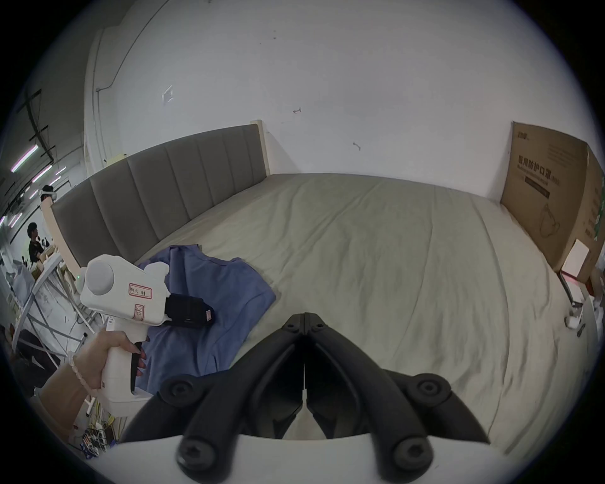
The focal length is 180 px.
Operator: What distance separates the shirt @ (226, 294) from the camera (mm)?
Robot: roughly 320 mm
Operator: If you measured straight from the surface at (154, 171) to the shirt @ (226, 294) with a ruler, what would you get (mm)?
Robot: roughly 560 mm
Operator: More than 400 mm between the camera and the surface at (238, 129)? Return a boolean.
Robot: true
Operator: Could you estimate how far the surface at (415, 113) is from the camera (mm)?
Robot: roughly 611 mm
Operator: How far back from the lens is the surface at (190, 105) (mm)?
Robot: roughly 1037 mm
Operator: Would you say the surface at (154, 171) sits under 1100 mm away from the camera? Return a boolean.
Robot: true
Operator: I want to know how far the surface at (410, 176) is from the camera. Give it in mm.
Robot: roughly 808 mm
